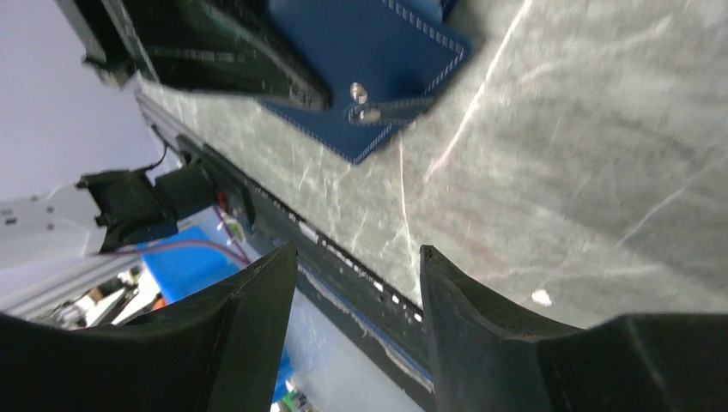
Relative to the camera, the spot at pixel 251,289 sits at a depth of 9 cm.
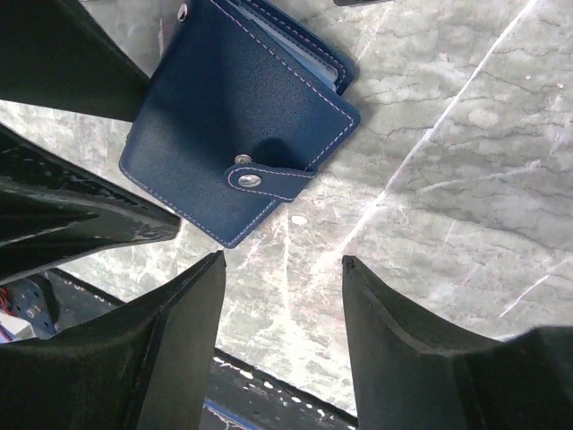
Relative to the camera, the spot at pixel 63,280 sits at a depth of 35 cm.
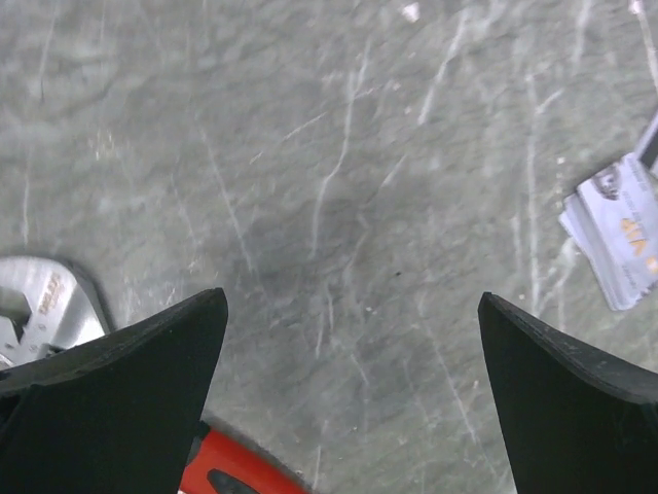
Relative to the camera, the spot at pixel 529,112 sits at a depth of 28 cm.
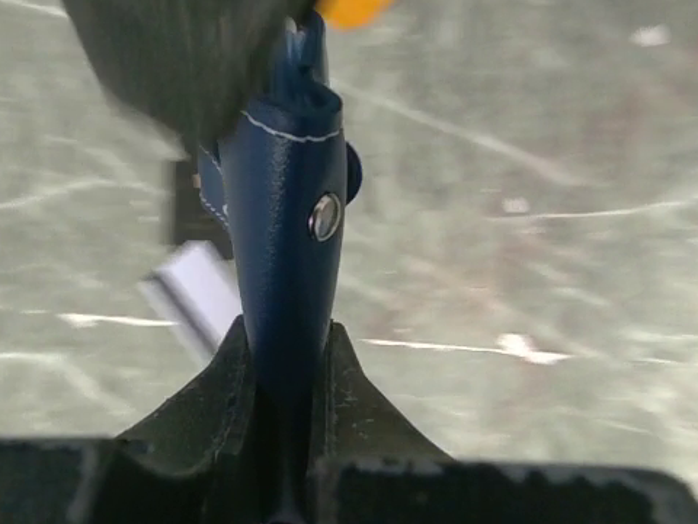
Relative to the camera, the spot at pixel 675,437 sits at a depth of 35 cm.
